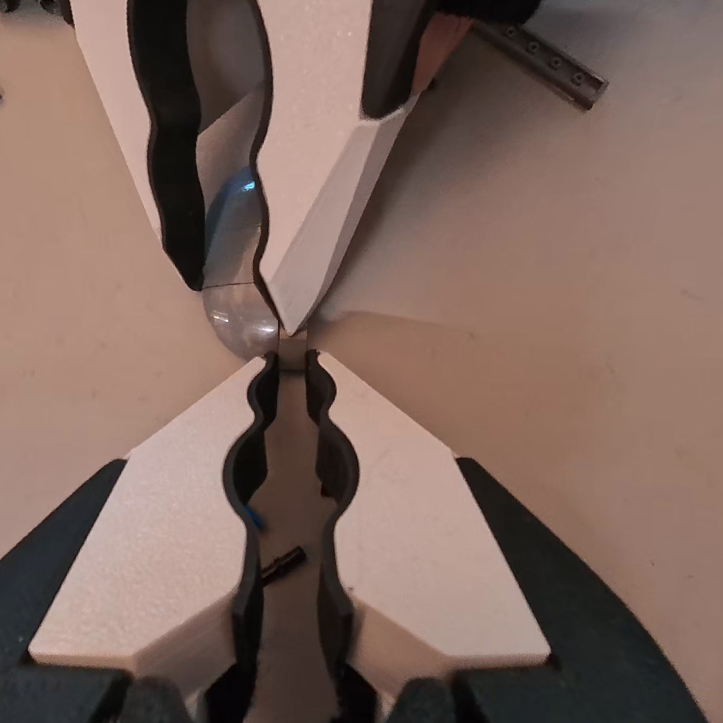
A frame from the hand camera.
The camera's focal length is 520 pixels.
### What distance separates the point at x=270, y=239 from the camera (inches)? No need to be exact.
5 inches, roughly.

### Calculate the distance from the point at x=62, y=306 to the point at x=522, y=695. Use inches. No need to be exact.
Roughly 6 inches.

### the point at x=110, y=79 further from lens than the point at x=620, y=197
No

### What's the depth to the point at x=522, y=695 (inches)? No need to be exact.
Close to 2 inches.

### How far off is the point at x=62, y=306 from whoever took this picture (inches)? No need to be exact.
The camera is 6 inches from the point at x=62, y=306.

### What's the distance from my viewpoint to the point at x=357, y=518 (inches)? No need to be exact.
The camera is 3 inches from the point at x=357, y=518.

